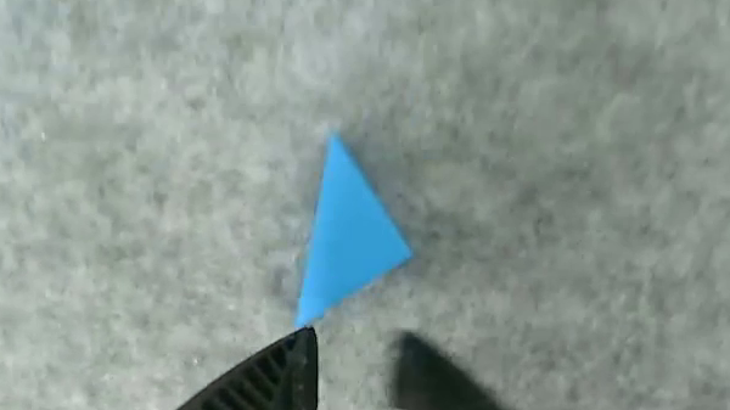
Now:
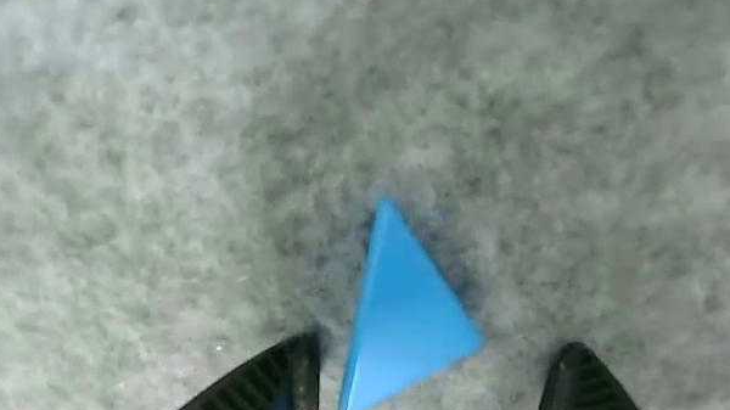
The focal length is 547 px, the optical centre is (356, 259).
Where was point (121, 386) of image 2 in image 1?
[106, 378]
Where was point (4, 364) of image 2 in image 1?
[15, 340]
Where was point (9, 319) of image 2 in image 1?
[33, 303]
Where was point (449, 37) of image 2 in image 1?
[414, 166]
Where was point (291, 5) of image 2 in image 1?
[313, 123]
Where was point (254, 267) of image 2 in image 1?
[241, 299]
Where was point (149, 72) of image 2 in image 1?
[203, 145]
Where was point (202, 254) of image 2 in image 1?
[204, 282]
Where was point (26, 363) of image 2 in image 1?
[34, 343]
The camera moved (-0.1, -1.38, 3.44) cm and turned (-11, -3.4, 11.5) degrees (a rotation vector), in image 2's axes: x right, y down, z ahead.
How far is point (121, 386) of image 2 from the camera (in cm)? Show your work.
Same point in image 1: (106, 378)
Lens distortion: small
Corrected for the turn = (106, 378) rotated by (11, 3.4, -11.5) degrees = (168, 312)
Parallax in y = 312 - 386 = -74 px
Pixels from centre = 312 - 259 = 53 px
Depth = (focal length × move down - pixels from centre × move ahead) / parallax = (547 × (-1.38) - 53 × 3.44) / (-74) = (-754.86 - 182.32) / (-74) = -937.18 / (-74) = 12.7 cm
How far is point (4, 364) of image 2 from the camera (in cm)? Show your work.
Same point in image 1: (15, 340)
Lens distortion: small
Corrected for the turn = (15, 340) rotated by (11, 3.4, -11.5) degrees = (76, 294)
Parallax in x = 76 - 4 = 72 px
Pixels from centre = 76 - 356 = -280 px
Depth = (focal length × move right - pixels from centre × move ahead) / parallax = (547 × (-0.1) - (-280) × 3.44) / 72 = (-54.7 - (-963.2)) / 72 = 908.5 / 72 = 12.6 cm
